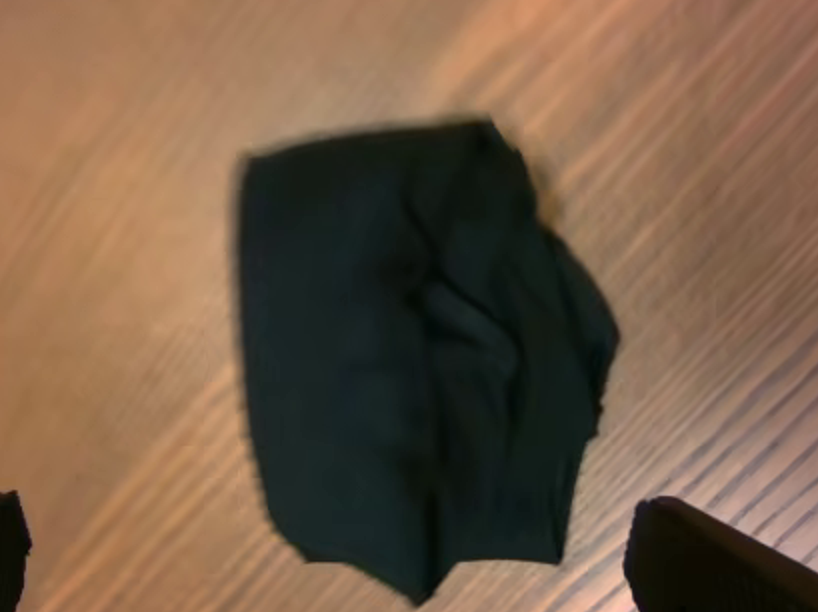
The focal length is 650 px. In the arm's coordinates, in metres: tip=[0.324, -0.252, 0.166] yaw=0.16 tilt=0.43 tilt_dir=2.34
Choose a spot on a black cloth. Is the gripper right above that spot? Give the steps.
Black cloth: pixel (433, 331)
Spot straight below the gripper: (438, 347)
Gap right in the picture ~ -0.002 m
Gap up in the picture ~ 0.006 m
Picture right, in the arm's axes = (cos(yaw), sin(yaw)) = (cos(0.16), sin(0.16)) = (0.987, 0.159)
Picture up, in the arm's axes = (-sin(yaw), cos(yaw)) = (-0.159, 0.987)
Move = gap right * picture right + gap up * picture up = -0.002 * (0.987, 0.159) + 0.006 * (-0.159, 0.987) = (-0.003, 0.006) m
Goal = tip + move = (0.324, -0.252) + (-0.003, 0.006) = (0.321, -0.246) m
Distance to move = sqrt((-0.003)**2 + 0.006**2) = 0.007 m
Lined up (within 0.02 m)? 0.007 < 0.02, so yes
